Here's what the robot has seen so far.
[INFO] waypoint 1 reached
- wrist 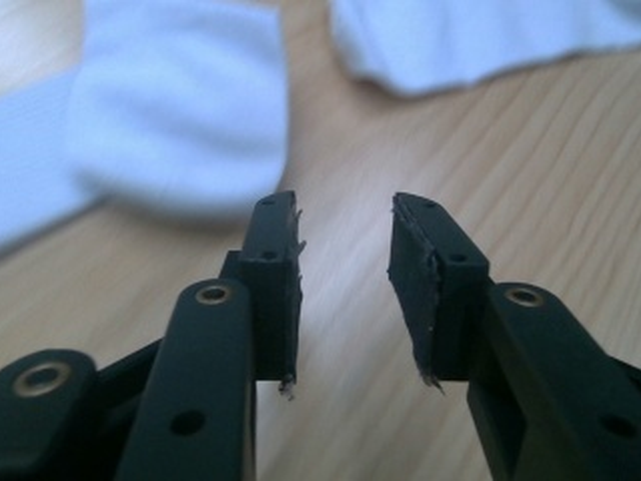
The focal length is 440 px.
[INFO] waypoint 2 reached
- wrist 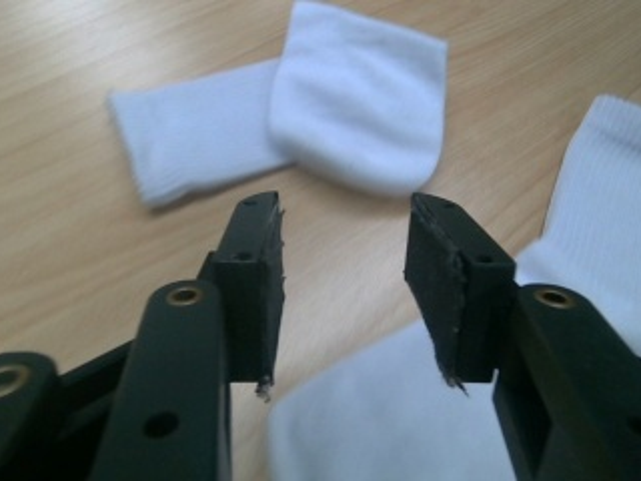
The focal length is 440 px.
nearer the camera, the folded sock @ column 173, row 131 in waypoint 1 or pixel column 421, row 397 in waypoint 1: Pixel column 421, row 397 in waypoint 1
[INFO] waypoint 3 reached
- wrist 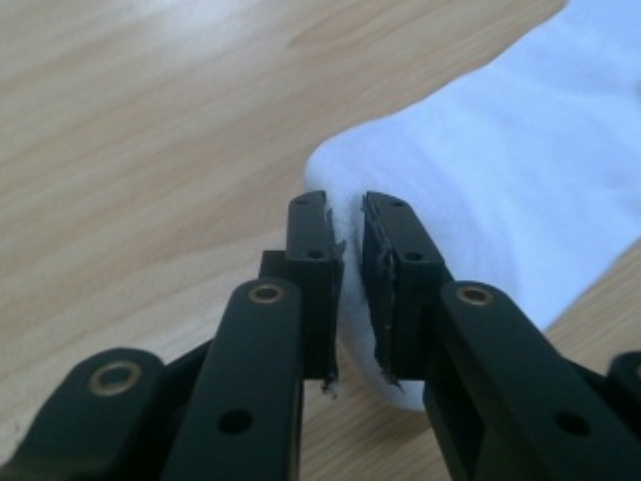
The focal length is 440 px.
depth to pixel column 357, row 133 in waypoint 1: 178 mm
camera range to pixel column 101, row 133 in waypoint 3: 159 mm
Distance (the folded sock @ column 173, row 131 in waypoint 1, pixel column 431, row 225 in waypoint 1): 107 mm
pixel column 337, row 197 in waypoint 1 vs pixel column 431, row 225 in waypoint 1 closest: Pixel column 431, row 225 in waypoint 1
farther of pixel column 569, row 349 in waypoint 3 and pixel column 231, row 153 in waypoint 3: Pixel column 231, row 153 in waypoint 3
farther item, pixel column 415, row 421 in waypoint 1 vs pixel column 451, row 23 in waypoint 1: Pixel column 451, row 23 in waypoint 1
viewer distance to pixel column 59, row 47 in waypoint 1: 197 mm
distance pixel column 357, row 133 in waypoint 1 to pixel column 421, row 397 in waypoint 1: 104 mm
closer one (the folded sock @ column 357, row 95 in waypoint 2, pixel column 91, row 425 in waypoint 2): Pixel column 91, row 425 in waypoint 2
